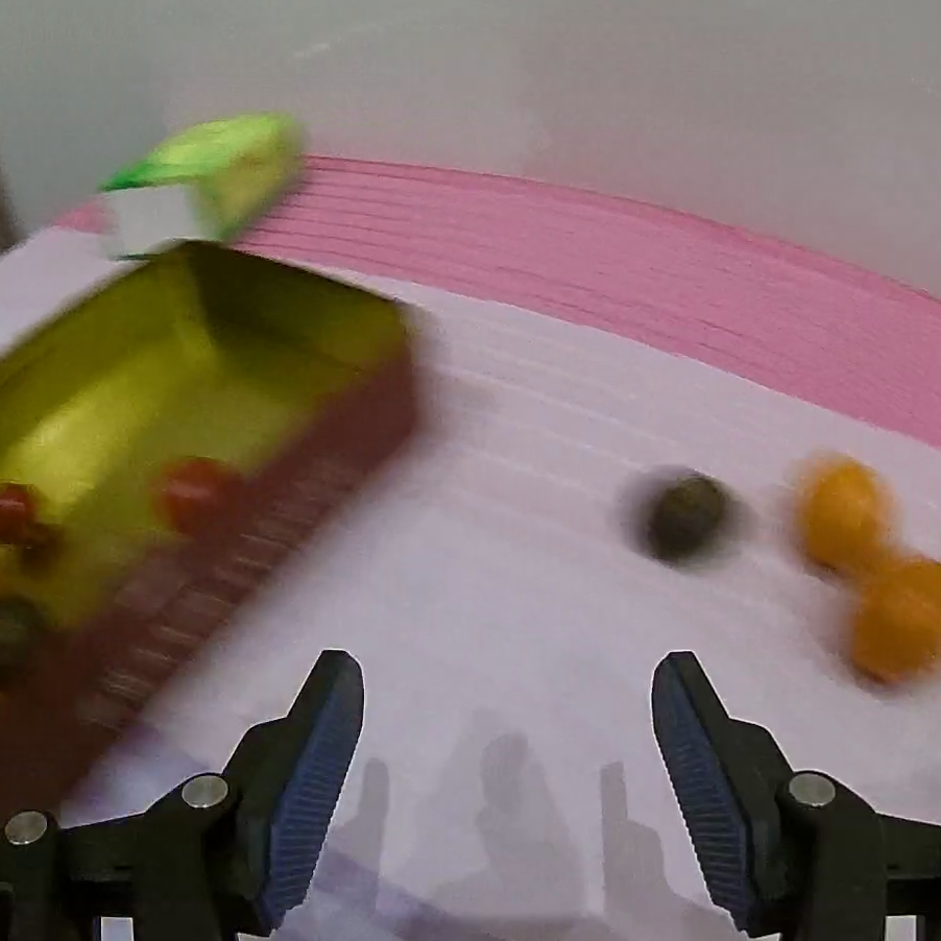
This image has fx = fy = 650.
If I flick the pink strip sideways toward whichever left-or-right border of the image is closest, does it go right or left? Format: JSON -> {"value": "right"}
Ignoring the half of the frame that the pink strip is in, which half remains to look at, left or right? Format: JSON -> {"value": "left"}
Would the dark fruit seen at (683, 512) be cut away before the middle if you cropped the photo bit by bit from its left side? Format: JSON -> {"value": "no"}
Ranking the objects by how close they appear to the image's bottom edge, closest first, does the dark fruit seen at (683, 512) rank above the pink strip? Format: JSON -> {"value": "yes"}
